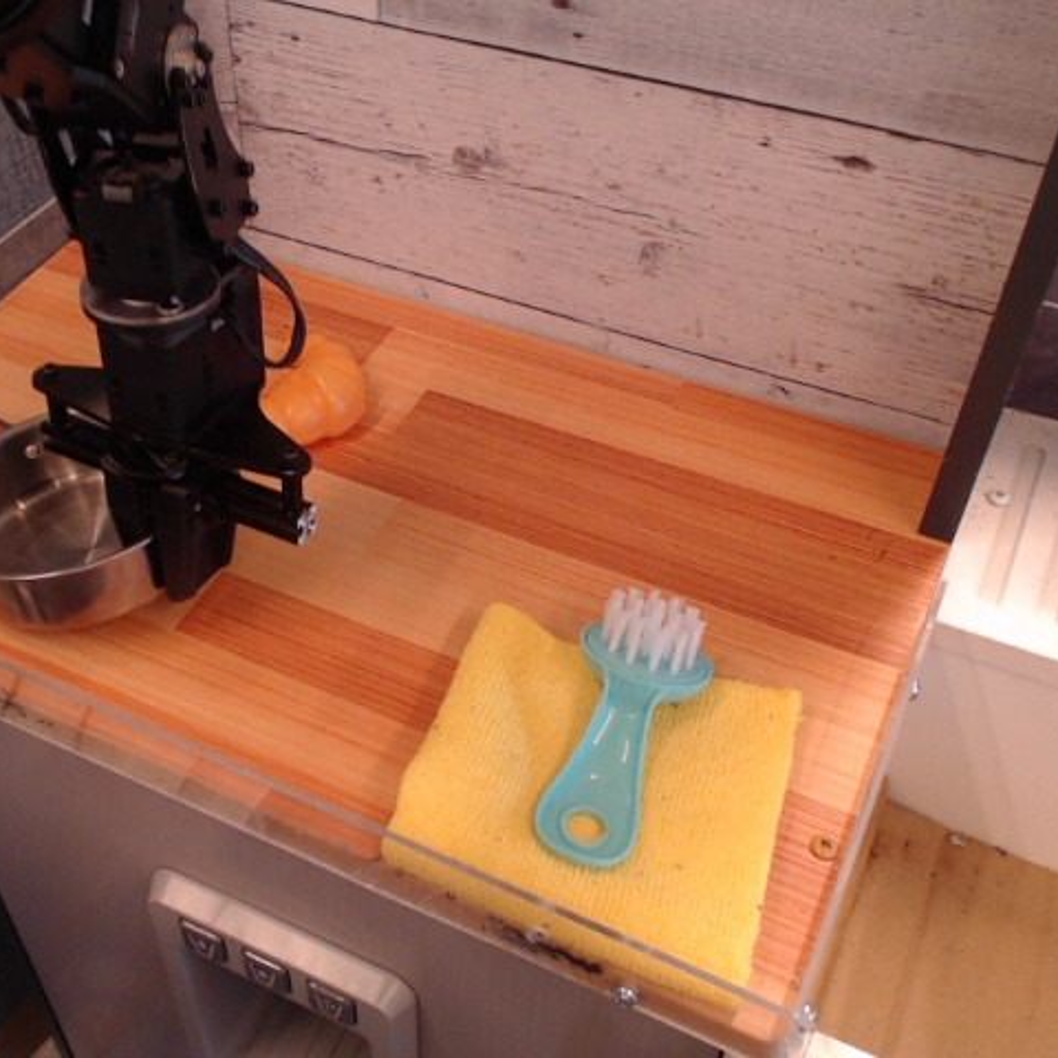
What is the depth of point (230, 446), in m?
0.399
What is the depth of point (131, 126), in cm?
33.7
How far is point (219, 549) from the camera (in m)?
0.447
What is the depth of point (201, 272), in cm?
38.5
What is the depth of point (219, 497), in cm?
41.5
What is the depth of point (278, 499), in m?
0.409
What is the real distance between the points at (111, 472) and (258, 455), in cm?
5.5
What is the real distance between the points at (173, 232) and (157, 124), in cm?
3.5
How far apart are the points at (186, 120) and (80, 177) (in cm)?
4.0
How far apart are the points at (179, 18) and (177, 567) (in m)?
0.173
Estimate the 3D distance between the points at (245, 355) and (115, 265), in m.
0.058
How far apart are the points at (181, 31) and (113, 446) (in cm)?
13.7
